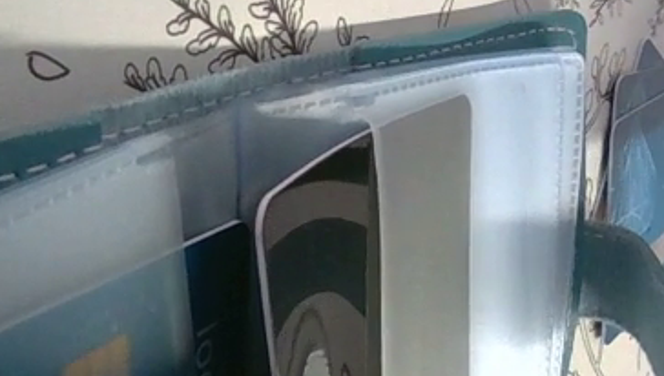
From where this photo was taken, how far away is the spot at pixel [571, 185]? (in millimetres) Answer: Approx. 137 millimetres.
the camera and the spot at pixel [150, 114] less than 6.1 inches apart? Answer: Yes.
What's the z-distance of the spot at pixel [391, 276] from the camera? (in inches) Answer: Approx. 4.0 inches.
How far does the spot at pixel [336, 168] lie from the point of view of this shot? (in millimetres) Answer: Approx. 90 millimetres.
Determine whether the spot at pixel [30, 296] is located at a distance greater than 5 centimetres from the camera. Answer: Yes.
